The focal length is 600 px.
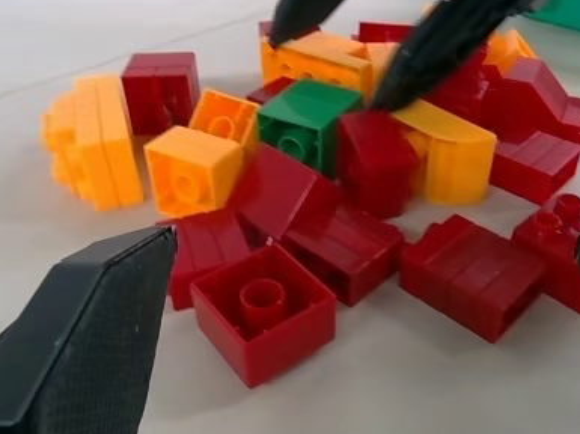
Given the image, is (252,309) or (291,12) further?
(291,12)

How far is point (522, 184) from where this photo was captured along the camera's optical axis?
0.791 feet

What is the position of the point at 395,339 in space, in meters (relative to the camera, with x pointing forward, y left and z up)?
(0.190, -0.034, -0.040)

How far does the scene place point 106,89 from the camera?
272 mm

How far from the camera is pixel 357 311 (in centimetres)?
19.9

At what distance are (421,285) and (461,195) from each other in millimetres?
59

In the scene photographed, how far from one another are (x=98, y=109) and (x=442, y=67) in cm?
14.5

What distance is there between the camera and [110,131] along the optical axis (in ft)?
0.772

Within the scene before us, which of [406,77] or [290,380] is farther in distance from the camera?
[406,77]

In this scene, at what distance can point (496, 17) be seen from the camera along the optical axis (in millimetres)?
236

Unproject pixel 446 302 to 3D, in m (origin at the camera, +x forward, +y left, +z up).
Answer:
(0.192, -0.052, -0.028)

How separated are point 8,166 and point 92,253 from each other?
218mm

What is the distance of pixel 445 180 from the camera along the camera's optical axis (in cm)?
23.7

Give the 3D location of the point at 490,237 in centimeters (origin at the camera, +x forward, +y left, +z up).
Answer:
(20.3, -7.0, -0.7)

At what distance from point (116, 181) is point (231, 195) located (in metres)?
0.049

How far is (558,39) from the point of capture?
0.405m

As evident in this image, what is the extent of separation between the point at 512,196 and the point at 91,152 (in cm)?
17.0

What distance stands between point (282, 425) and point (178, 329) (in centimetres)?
5.0

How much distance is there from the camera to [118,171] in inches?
9.34

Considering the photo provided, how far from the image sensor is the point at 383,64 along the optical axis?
10.65 inches

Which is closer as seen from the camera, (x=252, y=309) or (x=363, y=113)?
(x=252, y=309)
